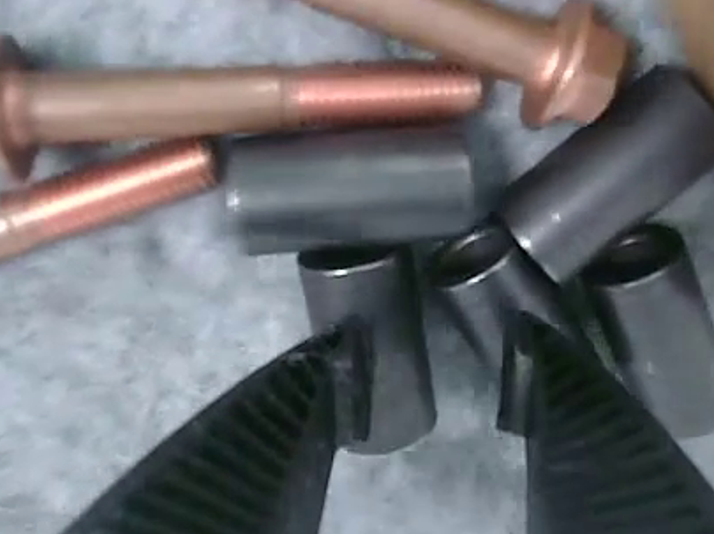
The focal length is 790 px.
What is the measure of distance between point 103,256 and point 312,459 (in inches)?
2.01

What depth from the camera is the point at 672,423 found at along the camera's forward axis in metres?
0.134

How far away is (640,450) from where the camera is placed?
0.095 meters

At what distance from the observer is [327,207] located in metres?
0.113

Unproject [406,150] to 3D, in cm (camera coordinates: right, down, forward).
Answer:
(0.7, -1.7, 11.3)

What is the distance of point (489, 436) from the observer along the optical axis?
149mm

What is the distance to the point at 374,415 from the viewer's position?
13.2 cm

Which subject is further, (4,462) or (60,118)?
(4,462)

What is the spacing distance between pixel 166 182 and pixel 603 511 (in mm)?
75

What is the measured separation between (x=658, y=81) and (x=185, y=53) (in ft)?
0.231

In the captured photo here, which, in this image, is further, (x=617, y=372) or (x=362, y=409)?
(x=617, y=372)

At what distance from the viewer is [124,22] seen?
11.8cm

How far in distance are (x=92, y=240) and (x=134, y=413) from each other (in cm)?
3.2

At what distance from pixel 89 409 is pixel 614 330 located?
0.294ft

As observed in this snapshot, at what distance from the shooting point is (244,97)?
11.3 centimetres

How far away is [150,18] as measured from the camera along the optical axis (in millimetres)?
117

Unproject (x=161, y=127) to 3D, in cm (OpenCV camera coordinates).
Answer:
(-2.8, -2.0, 11.5)

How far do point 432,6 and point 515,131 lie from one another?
28 mm

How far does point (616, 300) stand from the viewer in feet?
0.407

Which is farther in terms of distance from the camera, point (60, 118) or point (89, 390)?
point (89, 390)

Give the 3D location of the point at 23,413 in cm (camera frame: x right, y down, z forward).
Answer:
(-5.6, 2.4, 14.3)
